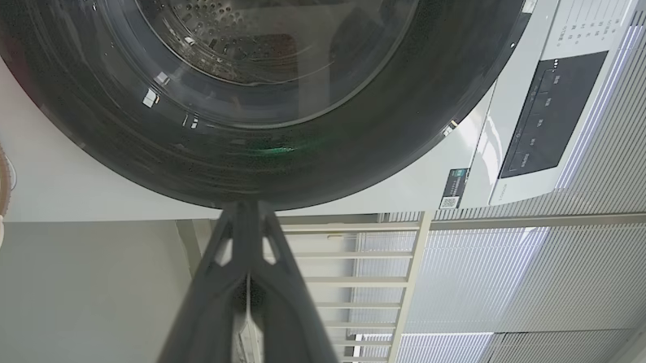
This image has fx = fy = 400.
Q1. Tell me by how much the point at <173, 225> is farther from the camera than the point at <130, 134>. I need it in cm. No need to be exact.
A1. 113cm

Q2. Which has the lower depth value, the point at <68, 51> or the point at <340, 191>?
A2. The point at <68, 51>

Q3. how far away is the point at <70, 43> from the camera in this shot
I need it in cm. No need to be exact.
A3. 32cm

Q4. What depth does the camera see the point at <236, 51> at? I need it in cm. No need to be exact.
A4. 40cm

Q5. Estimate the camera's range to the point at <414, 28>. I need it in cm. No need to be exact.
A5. 36cm

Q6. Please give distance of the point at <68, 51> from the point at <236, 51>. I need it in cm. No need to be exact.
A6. 16cm

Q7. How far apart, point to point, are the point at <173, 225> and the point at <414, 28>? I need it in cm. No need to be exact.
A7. 135cm

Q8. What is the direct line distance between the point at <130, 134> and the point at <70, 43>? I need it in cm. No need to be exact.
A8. 10cm

